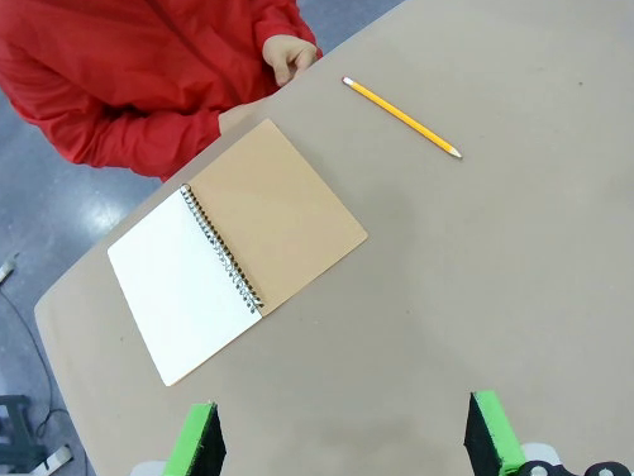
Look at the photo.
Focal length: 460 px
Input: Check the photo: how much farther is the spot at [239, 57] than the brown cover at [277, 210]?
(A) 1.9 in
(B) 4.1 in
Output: B
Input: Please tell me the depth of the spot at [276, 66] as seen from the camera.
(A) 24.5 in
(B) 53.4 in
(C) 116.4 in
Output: A
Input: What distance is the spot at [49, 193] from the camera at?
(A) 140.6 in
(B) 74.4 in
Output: B
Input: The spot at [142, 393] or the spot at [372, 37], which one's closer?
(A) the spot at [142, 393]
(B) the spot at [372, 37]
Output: A
